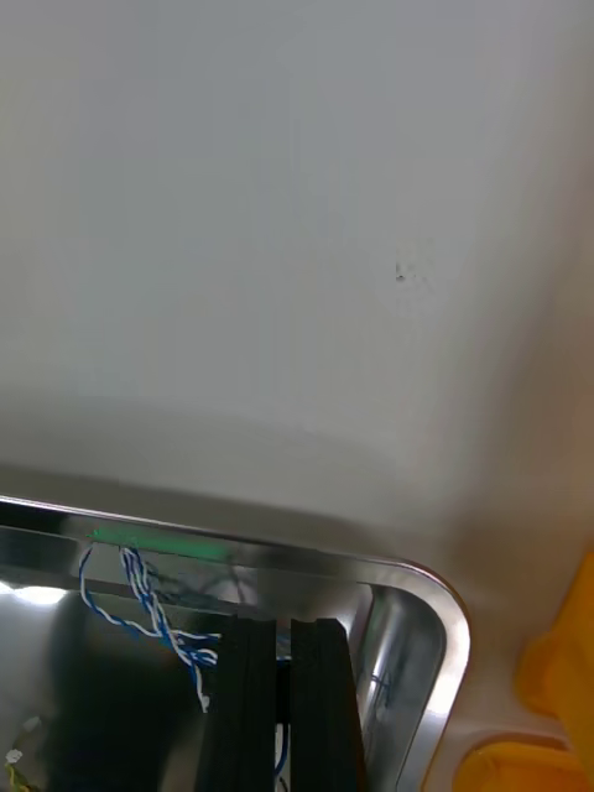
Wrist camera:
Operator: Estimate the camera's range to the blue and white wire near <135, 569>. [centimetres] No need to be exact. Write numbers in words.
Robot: Twenty centimetres
